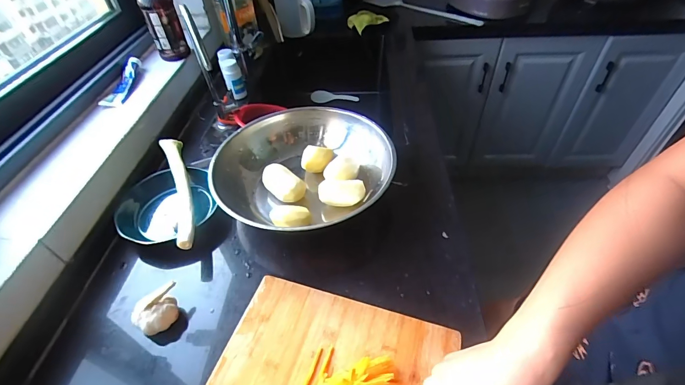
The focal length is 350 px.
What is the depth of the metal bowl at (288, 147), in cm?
62.2
